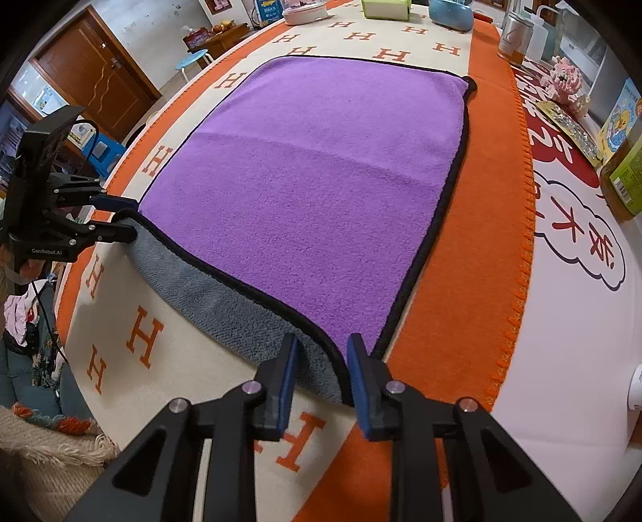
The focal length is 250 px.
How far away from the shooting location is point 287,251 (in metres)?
0.16

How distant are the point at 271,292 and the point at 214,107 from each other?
0.28 m

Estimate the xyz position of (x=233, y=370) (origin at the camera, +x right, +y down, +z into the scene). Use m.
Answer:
(-0.061, 0.065, 0.152)

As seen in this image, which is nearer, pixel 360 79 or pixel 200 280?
pixel 200 280

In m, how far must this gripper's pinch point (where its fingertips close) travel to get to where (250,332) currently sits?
0.04

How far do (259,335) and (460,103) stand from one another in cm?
27.4

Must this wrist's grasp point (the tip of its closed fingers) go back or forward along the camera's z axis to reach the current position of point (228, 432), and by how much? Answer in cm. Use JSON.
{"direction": "back", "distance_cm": 7.6}

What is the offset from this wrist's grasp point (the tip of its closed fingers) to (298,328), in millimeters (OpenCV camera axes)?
(-14, -9, -2)

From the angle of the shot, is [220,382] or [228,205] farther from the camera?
[228,205]

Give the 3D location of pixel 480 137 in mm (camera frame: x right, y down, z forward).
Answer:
(147, -129, 166)

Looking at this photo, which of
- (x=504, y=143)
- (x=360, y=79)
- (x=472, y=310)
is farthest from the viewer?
(x=360, y=79)

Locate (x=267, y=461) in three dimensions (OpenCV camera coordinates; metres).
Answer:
(-0.038, 0.126, 0.130)

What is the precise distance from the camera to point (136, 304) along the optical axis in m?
0.18

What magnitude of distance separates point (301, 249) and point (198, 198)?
0.12 m

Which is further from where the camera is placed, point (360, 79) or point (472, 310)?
point (360, 79)

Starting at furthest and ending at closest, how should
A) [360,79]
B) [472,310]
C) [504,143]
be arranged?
[360,79] > [504,143] > [472,310]

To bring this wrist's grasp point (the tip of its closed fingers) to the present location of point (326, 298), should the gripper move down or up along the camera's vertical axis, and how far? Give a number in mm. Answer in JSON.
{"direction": "up", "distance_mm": 23}

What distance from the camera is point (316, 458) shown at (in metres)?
0.13

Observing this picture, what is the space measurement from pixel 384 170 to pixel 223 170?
0.475 ft

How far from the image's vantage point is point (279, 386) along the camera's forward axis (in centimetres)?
7.6

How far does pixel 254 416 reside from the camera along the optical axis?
0.213 feet

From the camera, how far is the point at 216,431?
5.2 cm

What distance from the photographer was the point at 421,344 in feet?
0.44

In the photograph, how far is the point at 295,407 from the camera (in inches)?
5.43

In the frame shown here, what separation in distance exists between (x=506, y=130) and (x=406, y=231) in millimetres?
180

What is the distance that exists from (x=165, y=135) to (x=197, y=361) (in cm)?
32.2

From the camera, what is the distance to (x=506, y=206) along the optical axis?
146mm
